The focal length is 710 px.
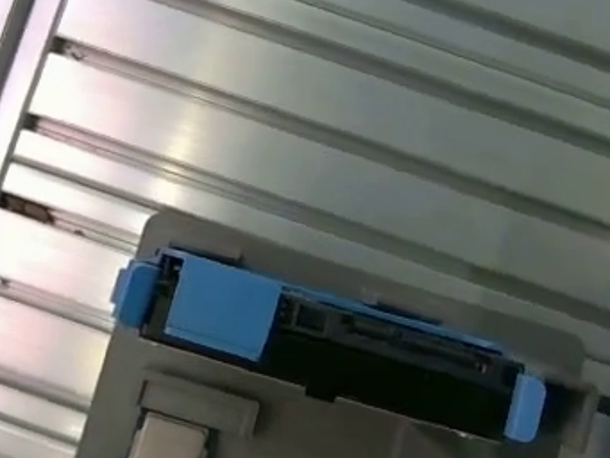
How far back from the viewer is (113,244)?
1.109 ft

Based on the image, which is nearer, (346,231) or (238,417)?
(238,417)

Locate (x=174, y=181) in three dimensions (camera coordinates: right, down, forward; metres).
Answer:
(-0.063, -0.023, 0.340)

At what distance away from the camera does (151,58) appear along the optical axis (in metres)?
0.343

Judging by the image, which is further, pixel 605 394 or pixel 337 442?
pixel 605 394

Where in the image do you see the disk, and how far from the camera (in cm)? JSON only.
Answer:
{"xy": [330, 335], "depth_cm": 18.8}

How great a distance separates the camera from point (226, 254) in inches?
12.93

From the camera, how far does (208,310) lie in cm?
18.1

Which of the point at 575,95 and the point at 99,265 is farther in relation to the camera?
the point at 575,95

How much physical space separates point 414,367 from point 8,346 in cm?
22.2

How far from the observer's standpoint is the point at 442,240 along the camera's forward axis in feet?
1.150

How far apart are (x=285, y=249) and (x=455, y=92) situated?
11.5cm

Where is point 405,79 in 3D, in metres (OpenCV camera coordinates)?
(0.049, -0.074, 0.357)

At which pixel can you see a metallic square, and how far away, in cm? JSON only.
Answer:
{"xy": [163, 453], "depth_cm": 31.6}

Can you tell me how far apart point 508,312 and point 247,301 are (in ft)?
0.669

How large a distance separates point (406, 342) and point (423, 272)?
0.160 meters

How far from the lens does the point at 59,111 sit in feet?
1.106

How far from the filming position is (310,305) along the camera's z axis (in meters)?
0.188

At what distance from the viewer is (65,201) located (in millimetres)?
336
